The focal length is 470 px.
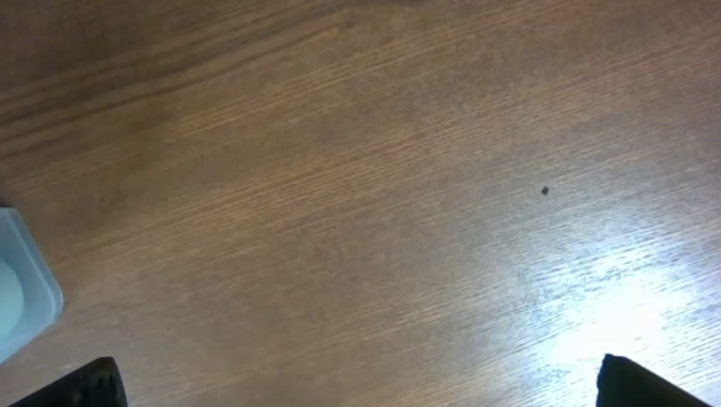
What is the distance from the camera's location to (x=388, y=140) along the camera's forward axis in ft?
0.93

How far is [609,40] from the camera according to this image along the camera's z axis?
0.28 meters

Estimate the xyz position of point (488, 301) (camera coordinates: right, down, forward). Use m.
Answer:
(0.079, 0.060, 0.293)

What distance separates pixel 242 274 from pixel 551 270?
190 mm

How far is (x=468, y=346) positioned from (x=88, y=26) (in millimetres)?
296

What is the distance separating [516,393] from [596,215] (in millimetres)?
122

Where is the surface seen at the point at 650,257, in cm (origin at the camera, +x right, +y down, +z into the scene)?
(18.0, 3.4, 29.5)

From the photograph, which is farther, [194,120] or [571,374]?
[571,374]

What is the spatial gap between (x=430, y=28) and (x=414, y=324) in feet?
0.58

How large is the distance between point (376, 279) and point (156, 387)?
15.3 centimetres

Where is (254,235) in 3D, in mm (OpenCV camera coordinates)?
(-64, 19, 284)

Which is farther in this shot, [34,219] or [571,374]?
[571,374]

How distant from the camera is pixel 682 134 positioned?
28.9cm

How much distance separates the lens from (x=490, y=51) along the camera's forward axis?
0.28m

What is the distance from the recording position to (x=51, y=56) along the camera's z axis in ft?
0.89

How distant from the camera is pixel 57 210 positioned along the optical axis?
27.8 centimetres

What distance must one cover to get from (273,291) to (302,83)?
0.12 meters

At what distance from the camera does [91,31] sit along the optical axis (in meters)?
0.27

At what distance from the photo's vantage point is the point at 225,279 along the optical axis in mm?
286

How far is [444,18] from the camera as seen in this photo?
0.28 m
